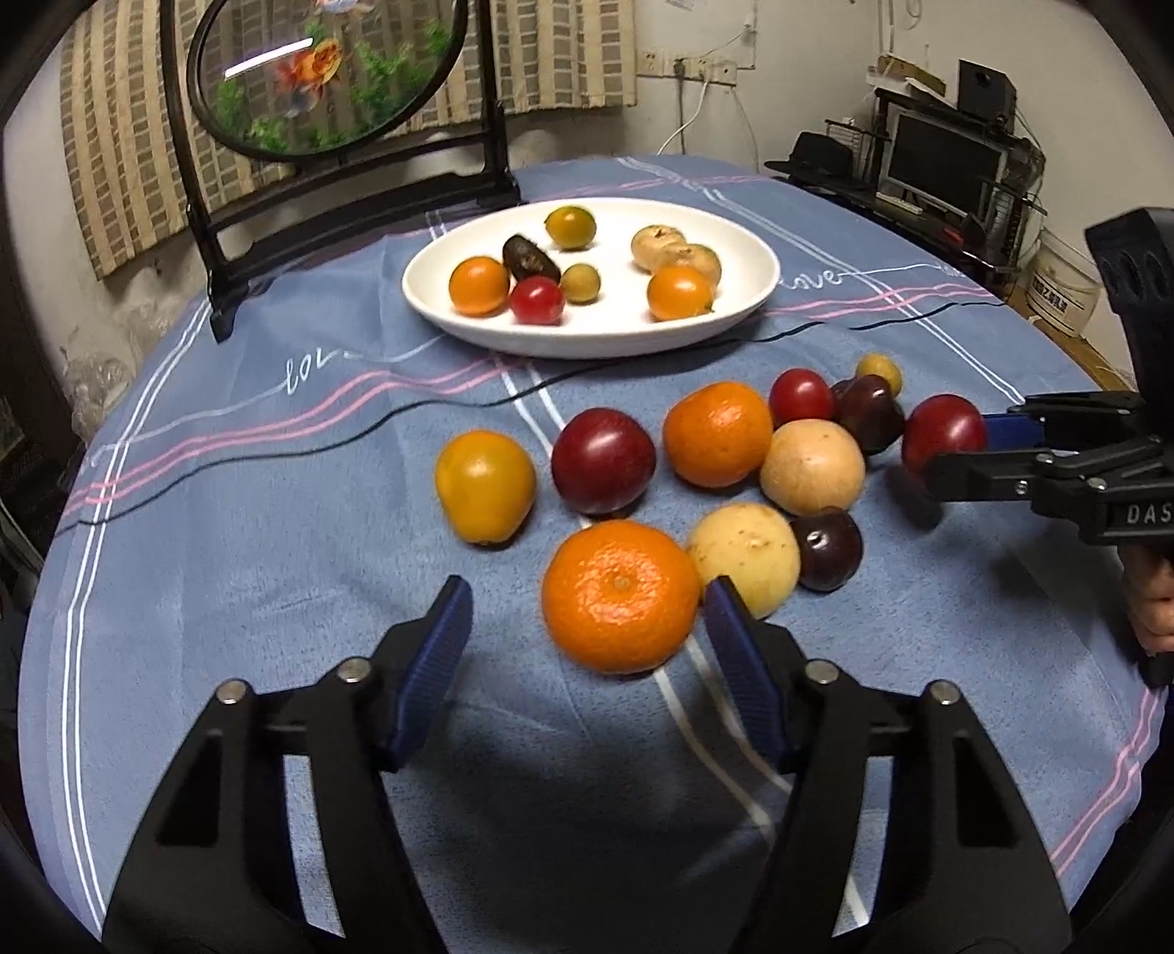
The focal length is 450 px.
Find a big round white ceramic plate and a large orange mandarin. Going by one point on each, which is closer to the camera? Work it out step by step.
Big round white ceramic plate: at (605, 332), depth ≈ 19.7 cm
Large orange mandarin: at (621, 591), depth ≈ 11.4 cm
Comparison: 11.4 < 19.7
Answer: large orange mandarin
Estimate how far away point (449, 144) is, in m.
0.383
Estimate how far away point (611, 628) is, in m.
0.111
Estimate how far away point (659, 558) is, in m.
0.120
